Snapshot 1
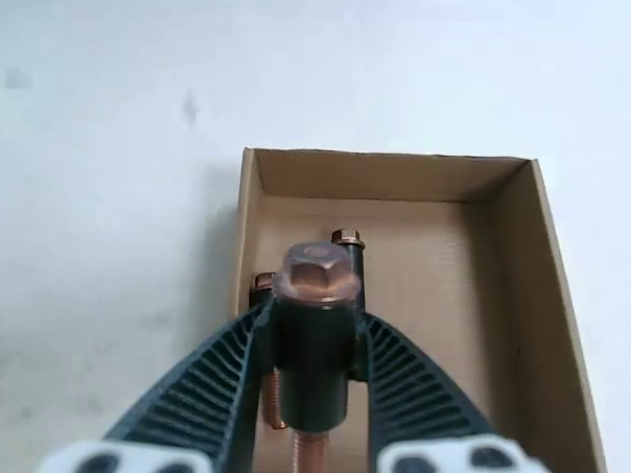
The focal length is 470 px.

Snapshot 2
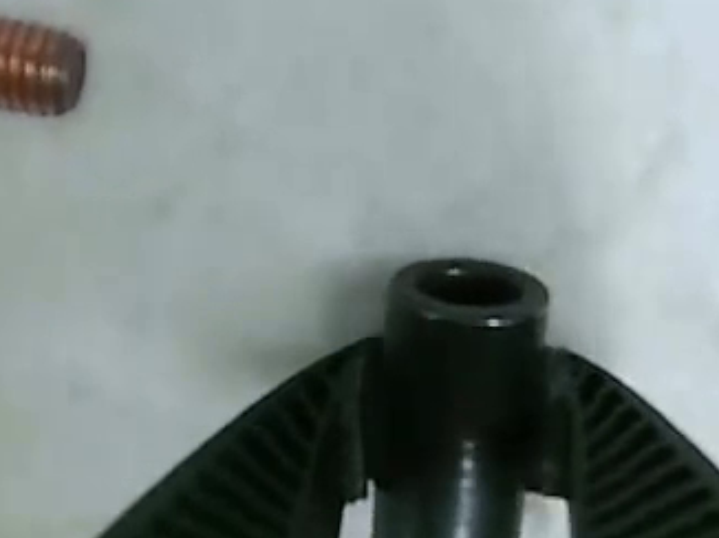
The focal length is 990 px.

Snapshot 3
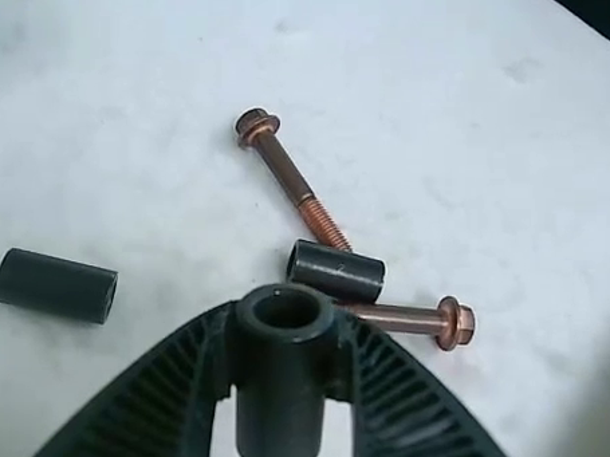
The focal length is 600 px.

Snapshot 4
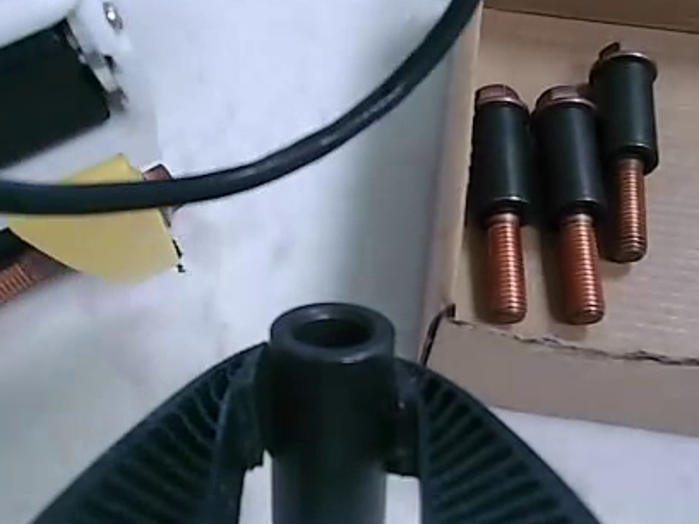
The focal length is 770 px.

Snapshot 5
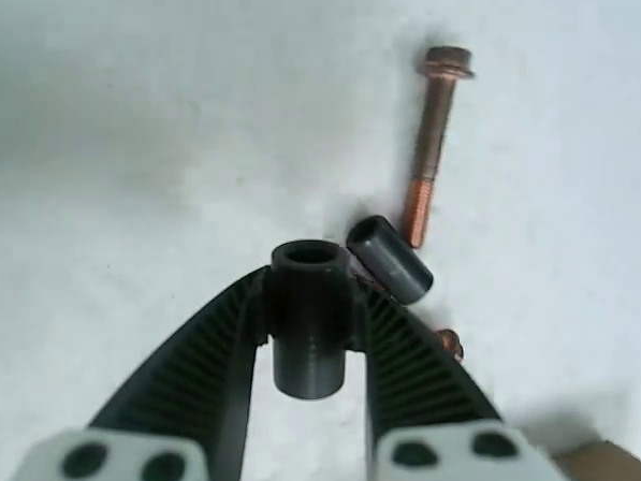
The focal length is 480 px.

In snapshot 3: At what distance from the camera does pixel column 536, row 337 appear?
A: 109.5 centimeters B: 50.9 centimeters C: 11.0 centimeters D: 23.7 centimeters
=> D
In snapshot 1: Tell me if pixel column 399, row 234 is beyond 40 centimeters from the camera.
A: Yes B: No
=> B
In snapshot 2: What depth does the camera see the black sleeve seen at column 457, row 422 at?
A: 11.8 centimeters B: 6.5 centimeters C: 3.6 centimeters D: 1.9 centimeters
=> A
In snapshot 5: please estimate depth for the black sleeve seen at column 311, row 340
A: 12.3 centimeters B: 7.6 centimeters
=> A
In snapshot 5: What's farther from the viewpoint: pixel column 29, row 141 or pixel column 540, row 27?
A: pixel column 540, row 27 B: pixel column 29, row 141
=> A
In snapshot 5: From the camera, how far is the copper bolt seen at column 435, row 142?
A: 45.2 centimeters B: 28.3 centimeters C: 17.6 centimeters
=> C
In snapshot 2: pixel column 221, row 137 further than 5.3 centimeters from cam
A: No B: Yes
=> B
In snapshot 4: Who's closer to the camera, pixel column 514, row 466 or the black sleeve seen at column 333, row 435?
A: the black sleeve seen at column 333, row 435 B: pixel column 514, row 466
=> B
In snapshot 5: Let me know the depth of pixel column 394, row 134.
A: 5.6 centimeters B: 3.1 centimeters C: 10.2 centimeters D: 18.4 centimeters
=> D
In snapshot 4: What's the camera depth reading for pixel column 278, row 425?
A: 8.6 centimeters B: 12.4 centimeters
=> B
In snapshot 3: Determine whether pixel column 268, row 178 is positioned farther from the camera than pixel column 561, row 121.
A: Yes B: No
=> B
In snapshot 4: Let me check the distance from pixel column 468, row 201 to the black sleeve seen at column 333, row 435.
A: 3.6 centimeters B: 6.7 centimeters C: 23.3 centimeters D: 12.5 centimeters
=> D
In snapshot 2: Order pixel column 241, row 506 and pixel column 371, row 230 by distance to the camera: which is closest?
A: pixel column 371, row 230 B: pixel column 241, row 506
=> B
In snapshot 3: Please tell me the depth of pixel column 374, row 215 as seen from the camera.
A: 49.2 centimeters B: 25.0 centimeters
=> B
